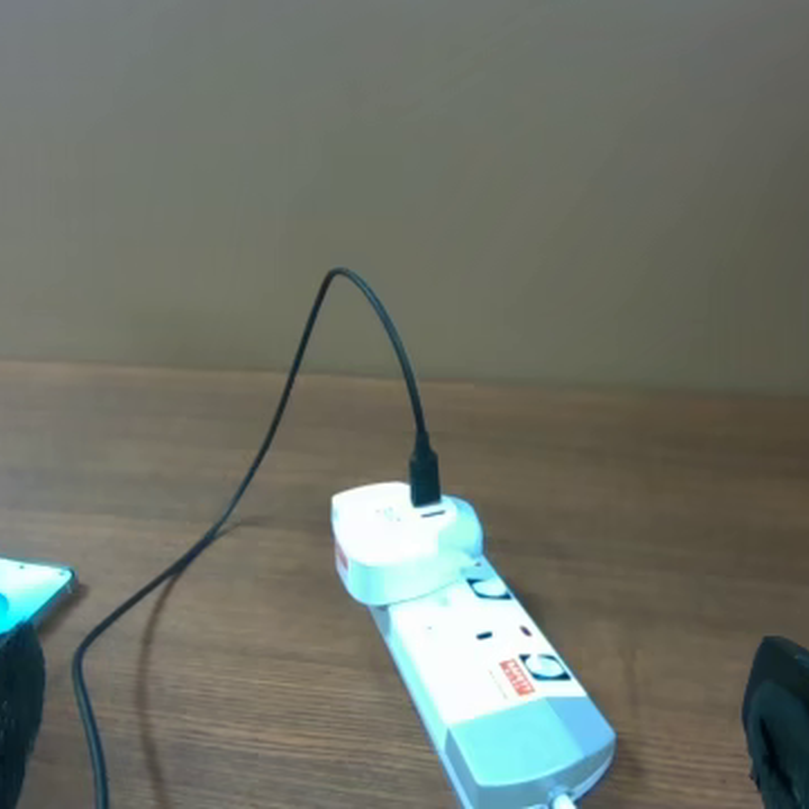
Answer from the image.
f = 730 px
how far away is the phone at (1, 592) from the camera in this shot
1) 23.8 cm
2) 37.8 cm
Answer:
2) 37.8 cm
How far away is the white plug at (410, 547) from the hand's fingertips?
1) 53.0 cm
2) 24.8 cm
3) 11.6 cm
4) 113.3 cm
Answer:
2) 24.8 cm
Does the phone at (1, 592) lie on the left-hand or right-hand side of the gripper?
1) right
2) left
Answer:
2) left
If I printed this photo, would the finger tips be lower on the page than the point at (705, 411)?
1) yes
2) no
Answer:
1) yes
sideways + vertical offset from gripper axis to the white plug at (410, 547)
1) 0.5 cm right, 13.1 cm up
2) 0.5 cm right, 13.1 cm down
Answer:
2) 0.5 cm right, 13.1 cm down
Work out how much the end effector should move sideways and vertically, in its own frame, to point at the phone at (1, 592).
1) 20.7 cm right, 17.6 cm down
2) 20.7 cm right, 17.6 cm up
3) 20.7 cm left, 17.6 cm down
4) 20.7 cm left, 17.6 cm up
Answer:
3) 20.7 cm left, 17.6 cm down
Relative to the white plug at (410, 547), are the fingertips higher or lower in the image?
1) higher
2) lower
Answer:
2) lower
